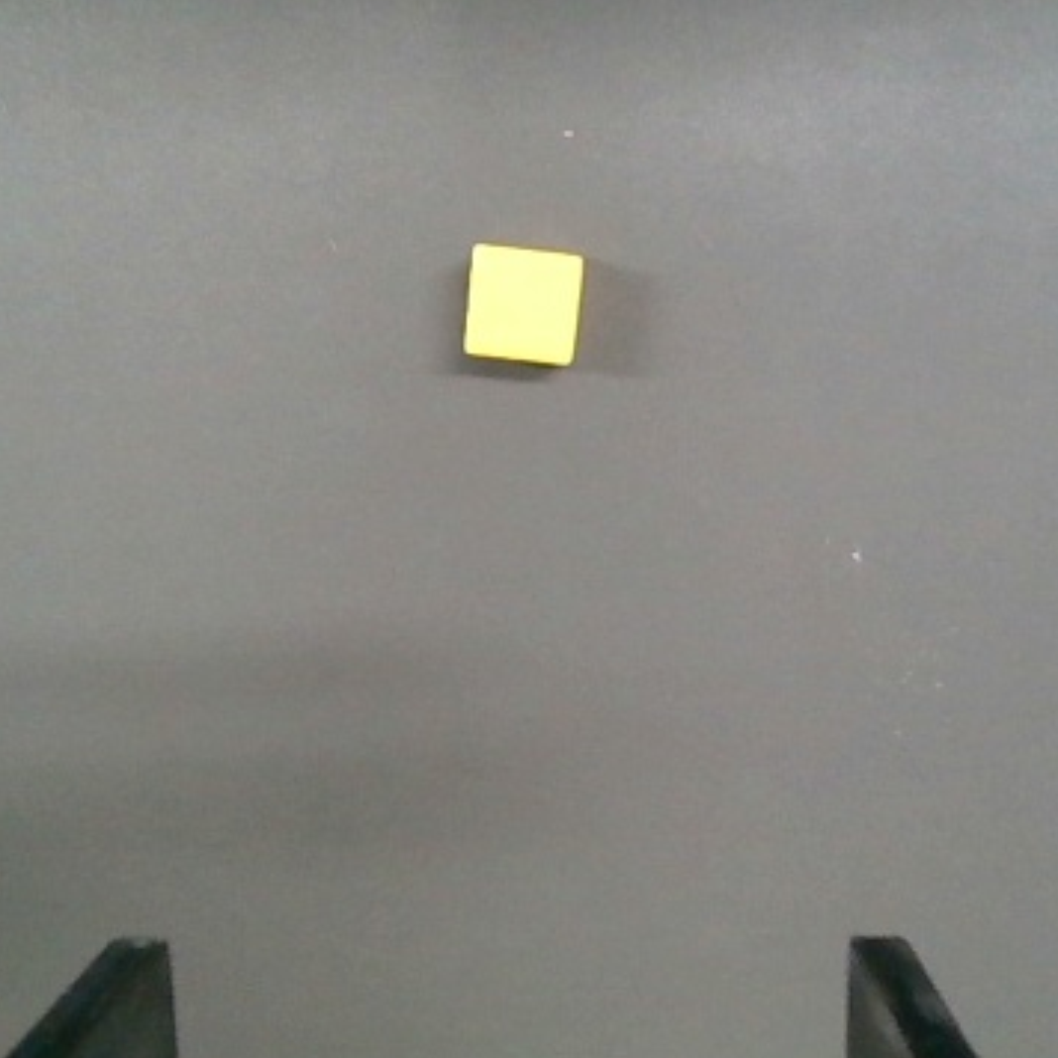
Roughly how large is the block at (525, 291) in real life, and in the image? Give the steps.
True size ≈ 5.0 cm
Opposite edges: (519, 359), (529, 250)
Size in the image = √((529 − 519)² + (359 − 250)²) = 109 px
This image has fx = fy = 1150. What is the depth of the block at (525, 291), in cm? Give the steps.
Distance = focal length × true size ÷ size in the image = 1150 × 5.0 ÷ 109 = 52.8 cm
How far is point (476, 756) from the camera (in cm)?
63.9
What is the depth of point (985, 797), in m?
0.63
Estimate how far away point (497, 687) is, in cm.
62.9
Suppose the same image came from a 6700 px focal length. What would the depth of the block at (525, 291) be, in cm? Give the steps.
Distance = focal length × true size ÷ size in the image = 6700 × 5.0 ÷ 109 = 307.3 cm
